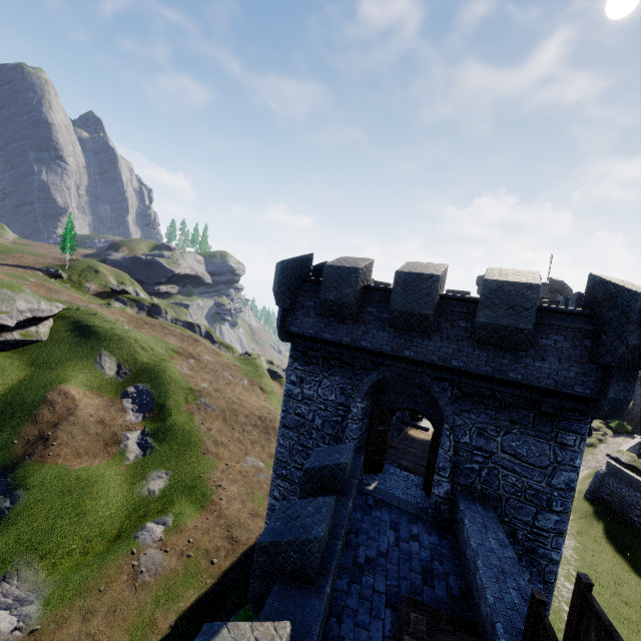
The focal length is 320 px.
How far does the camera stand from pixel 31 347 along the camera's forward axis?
36.1 metres

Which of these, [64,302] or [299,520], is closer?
[299,520]

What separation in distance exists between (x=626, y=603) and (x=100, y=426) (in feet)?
137

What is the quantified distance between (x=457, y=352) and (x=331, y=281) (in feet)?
15.2

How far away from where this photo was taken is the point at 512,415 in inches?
368

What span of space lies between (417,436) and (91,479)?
24472 millimetres

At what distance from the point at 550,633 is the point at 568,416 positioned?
5616 mm

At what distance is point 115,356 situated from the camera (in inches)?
1518

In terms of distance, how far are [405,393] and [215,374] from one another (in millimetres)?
35661

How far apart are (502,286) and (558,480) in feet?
18.2

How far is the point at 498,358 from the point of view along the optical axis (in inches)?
359

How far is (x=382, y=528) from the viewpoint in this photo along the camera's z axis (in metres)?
9.33

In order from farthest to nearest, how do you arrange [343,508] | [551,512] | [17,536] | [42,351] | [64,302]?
[64,302]
[42,351]
[17,536]
[551,512]
[343,508]

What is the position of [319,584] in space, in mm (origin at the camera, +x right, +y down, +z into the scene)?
(-9, 4944, 6004)

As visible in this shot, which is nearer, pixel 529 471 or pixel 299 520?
pixel 299 520

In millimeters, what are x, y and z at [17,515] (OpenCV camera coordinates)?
(-19852, 12764, 21000)

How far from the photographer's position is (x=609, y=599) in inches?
786

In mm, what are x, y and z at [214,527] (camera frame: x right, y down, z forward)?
(-7032, 13763, 21328)

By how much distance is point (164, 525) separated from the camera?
69.6ft

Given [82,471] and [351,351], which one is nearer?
[351,351]

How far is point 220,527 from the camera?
2134 centimetres

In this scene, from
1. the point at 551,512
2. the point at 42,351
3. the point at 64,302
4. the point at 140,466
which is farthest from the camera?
the point at 64,302

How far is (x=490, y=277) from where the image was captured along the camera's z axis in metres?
8.91
